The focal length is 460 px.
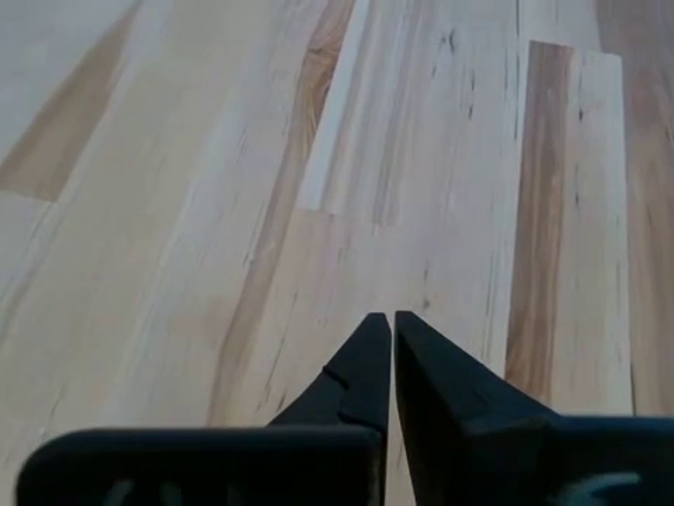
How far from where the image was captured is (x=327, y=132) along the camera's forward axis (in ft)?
0.651

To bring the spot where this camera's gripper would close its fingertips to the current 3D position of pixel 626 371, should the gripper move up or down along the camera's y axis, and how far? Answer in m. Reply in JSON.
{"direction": "down", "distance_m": 0.023}

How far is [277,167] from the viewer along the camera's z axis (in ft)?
0.628

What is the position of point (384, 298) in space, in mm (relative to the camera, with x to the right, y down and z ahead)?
(18, 17, 169)

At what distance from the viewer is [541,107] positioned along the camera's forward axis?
0.667 ft

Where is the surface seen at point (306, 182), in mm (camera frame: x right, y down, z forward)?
(-12, -29, 189)

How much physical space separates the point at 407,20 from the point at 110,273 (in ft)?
0.589

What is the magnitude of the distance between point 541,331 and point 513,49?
0.449 ft

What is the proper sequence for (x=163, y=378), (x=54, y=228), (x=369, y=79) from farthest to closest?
(x=369, y=79) > (x=54, y=228) > (x=163, y=378)

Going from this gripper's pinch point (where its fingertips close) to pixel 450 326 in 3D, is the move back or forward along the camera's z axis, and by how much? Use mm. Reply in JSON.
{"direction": "forward", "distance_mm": 56}

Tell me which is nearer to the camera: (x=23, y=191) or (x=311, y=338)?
(x=311, y=338)

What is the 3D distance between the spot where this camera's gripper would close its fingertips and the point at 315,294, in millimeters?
65

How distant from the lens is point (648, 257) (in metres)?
0.175

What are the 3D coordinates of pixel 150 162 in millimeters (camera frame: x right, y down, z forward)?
(-78, -38, 193)

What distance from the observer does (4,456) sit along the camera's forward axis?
14.9cm

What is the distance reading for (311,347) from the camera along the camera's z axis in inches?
6.40

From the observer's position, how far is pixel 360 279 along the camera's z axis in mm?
172

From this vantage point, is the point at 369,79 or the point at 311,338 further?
the point at 369,79

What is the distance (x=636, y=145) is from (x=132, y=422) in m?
0.229

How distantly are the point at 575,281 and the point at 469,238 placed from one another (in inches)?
1.68

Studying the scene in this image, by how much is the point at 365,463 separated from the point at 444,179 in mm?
166

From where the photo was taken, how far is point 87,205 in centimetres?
18.5

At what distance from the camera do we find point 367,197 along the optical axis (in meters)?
0.186

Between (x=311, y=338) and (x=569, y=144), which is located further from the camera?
(x=569, y=144)

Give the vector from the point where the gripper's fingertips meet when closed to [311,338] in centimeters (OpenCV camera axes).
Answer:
(-2.2, 1.2, 5.5)

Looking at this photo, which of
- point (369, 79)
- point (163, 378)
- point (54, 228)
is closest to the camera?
point (163, 378)

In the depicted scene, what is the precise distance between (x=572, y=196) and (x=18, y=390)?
0.220 m
